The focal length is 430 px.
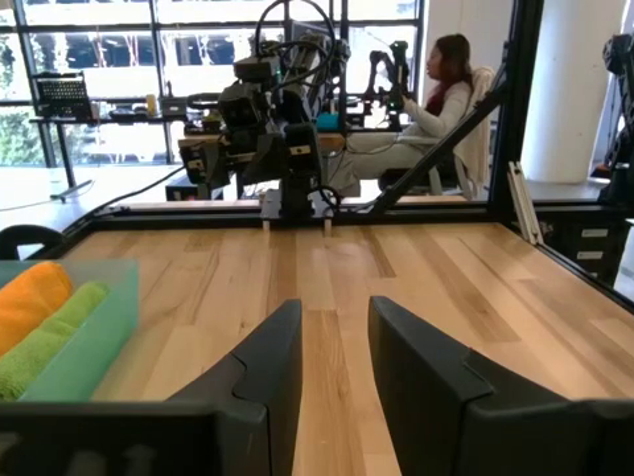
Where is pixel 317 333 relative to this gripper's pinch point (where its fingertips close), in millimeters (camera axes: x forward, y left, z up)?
(299, 4, -71)

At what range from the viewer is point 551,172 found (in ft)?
11.322

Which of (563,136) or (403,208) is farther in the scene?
(563,136)

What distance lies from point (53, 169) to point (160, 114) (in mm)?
1307

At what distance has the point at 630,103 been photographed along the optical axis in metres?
0.532

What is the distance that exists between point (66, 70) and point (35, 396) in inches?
149.27

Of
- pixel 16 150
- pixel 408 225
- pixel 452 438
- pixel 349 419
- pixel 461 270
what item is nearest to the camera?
pixel 452 438

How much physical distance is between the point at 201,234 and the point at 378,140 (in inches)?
55.17

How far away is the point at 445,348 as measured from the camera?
0.076m

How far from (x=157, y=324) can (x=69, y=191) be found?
317.9 cm

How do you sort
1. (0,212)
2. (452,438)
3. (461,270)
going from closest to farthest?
(452,438), (461,270), (0,212)

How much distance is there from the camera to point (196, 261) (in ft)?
1.892

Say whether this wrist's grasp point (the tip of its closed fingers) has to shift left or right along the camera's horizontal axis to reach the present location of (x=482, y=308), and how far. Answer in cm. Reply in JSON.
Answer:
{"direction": "right", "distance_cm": 17.4}

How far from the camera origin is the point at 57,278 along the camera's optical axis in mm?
409

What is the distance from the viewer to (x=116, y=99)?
3296mm

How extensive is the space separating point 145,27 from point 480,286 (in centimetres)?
350.1

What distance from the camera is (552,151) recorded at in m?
3.402

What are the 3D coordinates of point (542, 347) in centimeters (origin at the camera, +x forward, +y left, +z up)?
(40.4, -20.7, -10.1)

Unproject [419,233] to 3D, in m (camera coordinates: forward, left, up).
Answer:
(0.702, -0.164, 0.007)

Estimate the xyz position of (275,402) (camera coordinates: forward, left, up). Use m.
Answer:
(0.061, 0.006, -0.024)

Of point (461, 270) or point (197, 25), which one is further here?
point (197, 25)

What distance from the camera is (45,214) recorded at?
109.25 inches

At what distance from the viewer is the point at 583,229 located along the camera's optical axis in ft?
2.317

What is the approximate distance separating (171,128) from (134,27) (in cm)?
80.2

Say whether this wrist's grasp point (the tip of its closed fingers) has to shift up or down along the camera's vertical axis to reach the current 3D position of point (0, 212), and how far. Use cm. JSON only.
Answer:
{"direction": "up", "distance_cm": 19.9}

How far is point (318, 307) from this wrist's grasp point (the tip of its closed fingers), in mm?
352

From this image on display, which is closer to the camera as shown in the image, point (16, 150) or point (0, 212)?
point (0, 212)
